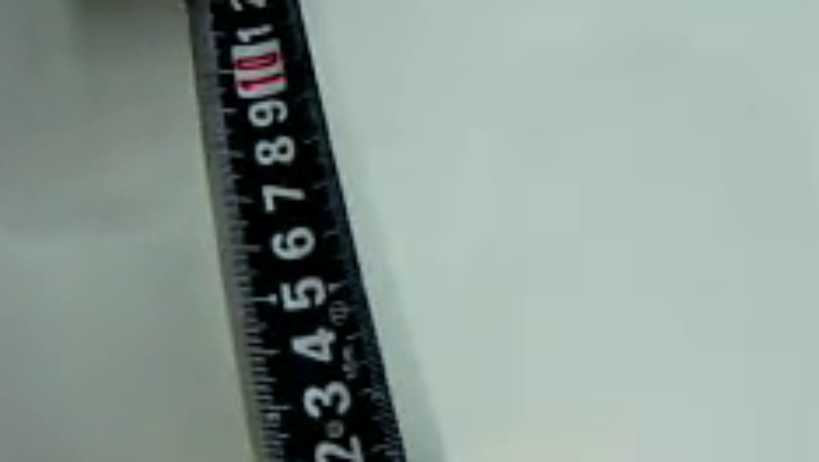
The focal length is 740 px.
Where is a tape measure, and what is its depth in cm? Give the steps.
Position in the image: (313, 372)
Edge pixels: (230, 285), (356, 254)
Size in the image = sqrt((356 - 230)^2 + (285 - 254)^2) = 130 px
Real size: about 2.3 cm
Distance from the camera = focal length * real size / size in the image = 740 * 2.3 / 130 = 13.1 cm
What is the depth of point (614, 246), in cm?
14.7
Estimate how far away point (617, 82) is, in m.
0.164
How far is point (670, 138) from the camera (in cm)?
15.7
